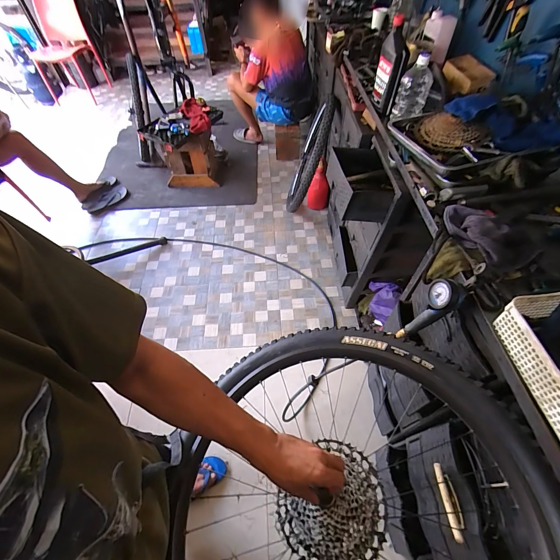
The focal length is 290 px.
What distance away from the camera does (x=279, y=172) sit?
222.1 centimetres

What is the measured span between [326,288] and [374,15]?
4.399 feet

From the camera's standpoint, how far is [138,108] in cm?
200.7

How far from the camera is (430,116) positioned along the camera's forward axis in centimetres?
85.4

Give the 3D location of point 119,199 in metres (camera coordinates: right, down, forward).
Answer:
(-1.140, -0.573, 2.055)

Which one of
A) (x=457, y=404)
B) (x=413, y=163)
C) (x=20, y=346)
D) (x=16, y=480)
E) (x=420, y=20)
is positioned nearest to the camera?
(x=16, y=480)

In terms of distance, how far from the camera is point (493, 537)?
58.9cm

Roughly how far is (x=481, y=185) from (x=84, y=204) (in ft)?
7.245

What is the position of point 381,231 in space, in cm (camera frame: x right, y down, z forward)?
(37.8, -18.0, 110.6)

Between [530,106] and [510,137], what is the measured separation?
0.171 m

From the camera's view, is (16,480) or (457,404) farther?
(457,404)

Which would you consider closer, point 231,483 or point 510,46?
point 510,46

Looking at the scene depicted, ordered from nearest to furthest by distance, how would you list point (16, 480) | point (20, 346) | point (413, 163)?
point (16, 480), point (20, 346), point (413, 163)

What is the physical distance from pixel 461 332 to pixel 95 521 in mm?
693

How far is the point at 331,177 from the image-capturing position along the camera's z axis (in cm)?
114.7

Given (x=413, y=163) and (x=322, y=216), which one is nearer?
(x=413, y=163)

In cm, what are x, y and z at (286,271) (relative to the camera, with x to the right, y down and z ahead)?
(3.7, -5.1, 172.4)

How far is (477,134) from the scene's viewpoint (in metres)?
0.775

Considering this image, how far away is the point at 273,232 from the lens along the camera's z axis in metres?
1.879

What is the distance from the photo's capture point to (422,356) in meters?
0.647

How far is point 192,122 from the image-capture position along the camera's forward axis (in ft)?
5.972

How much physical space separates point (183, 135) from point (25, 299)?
6.169 feet

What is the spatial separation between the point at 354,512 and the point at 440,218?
0.661 m
